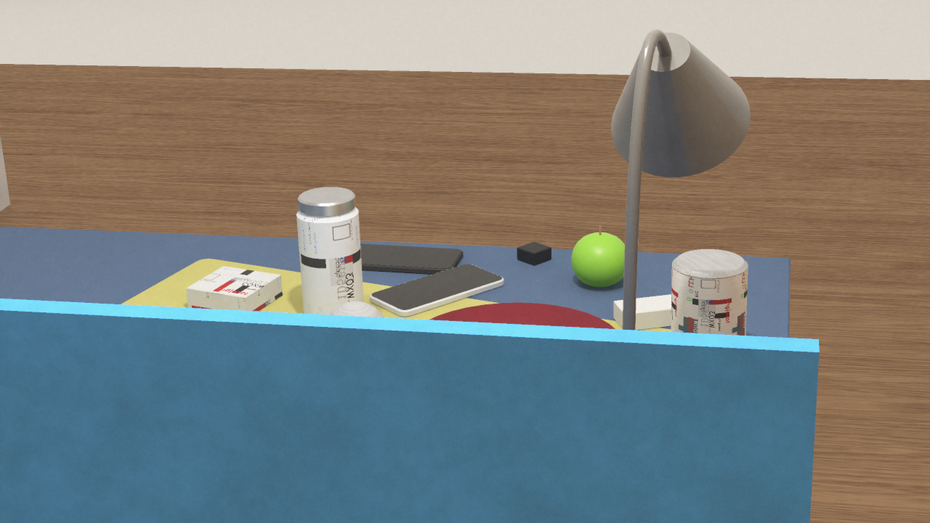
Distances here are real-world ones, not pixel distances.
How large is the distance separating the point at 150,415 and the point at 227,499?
79 mm

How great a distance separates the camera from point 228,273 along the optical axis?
175.8 centimetres

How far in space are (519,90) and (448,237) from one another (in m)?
1.657

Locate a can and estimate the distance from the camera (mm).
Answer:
(709, 293), 1487 mm

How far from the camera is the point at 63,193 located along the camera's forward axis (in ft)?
15.867

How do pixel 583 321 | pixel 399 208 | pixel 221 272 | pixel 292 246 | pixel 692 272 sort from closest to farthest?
pixel 692 272
pixel 583 321
pixel 221 272
pixel 292 246
pixel 399 208

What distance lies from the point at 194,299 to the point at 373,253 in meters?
0.241

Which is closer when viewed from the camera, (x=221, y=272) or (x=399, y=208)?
(x=221, y=272)

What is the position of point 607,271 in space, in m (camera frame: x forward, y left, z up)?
(1.722, -0.160, -0.011)

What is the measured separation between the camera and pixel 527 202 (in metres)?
4.612

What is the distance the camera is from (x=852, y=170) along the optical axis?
480.6 centimetres

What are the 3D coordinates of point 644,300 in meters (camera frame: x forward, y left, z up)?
(1.657, -0.193, -0.042)

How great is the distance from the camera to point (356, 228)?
163.8cm

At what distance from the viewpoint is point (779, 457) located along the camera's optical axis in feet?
3.185

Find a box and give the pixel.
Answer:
(235, 290)

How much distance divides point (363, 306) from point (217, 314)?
1.720 ft

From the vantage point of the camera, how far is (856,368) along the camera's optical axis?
3.446m

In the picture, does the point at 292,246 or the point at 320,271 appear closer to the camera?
the point at 320,271

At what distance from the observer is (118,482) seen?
1.079 m
